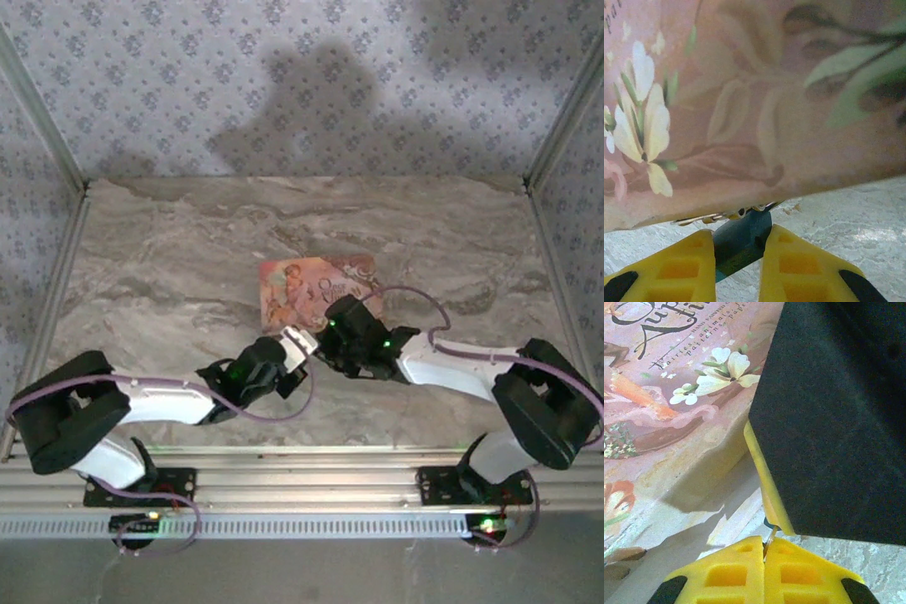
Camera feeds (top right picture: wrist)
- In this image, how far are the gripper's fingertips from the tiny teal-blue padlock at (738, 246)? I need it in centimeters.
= 1.2
